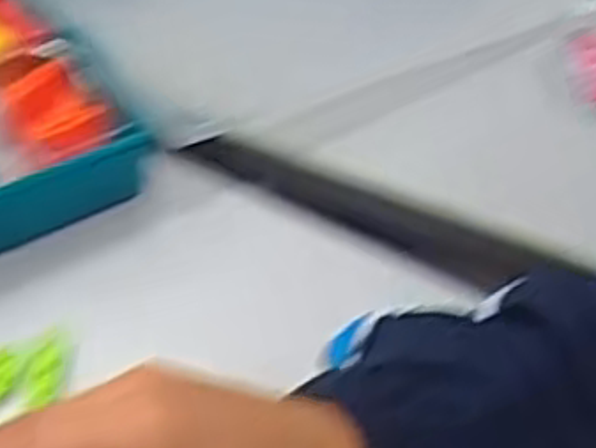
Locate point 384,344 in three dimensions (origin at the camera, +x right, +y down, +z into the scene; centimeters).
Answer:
(2.9, 4.2, 39.5)

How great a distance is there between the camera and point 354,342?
408mm

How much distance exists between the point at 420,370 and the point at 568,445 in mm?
50

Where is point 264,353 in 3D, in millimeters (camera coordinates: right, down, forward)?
(-16, 56, 480)

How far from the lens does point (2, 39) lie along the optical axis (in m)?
0.51

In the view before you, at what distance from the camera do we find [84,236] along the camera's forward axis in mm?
479

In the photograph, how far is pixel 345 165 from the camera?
0.55 m

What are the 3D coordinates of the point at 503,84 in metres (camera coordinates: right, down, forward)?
(0.102, -0.071, 0.580)

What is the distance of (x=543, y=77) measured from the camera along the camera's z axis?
0.58 metres

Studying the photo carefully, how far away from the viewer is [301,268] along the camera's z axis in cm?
50.9

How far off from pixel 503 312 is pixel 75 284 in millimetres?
179

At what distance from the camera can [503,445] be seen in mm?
357

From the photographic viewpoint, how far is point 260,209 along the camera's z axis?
51.6 centimetres

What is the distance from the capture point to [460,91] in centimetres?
57.5

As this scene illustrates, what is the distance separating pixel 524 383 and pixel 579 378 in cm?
1.6

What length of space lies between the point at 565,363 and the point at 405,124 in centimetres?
21.7

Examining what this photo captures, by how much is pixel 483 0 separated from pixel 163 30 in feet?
0.90
